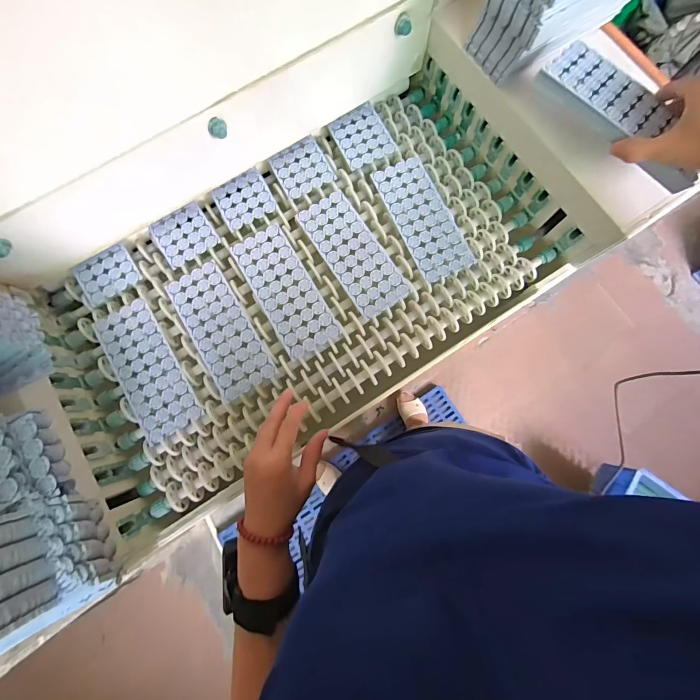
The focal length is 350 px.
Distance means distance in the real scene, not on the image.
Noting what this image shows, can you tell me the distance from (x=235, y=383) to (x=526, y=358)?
1.32m

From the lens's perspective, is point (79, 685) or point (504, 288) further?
point (79, 685)

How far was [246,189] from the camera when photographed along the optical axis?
538mm

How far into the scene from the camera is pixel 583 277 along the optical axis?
1.44 meters

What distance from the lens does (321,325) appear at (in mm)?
503

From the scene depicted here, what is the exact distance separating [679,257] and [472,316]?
5.149 feet

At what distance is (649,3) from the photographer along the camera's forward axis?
1.47 meters

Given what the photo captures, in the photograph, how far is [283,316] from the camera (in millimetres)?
504

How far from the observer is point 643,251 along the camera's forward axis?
4.876 feet

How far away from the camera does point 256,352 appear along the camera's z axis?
49.7 cm

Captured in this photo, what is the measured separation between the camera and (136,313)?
20.11 inches

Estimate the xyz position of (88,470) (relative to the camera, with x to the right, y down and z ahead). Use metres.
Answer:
(-0.320, 0.147, 0.436)

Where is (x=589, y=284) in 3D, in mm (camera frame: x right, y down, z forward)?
(1005, -278, 1440)

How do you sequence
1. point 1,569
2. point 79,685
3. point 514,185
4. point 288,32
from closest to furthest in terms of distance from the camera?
point 1,569, point 288,32, point 514,185, point 79,685

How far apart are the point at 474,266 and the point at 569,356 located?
3.883 feet

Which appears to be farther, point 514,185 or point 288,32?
point 514,185

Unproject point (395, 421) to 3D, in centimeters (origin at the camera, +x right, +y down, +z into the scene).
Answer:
(18.0, 27.7, 138.0)

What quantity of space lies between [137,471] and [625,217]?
72.7 centimetres

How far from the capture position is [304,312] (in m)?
0.51

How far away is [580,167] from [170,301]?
0.59 meters

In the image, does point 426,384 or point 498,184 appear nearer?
point 498,184

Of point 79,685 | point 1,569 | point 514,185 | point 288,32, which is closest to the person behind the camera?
point 1,569

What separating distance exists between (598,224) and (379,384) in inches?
14.22
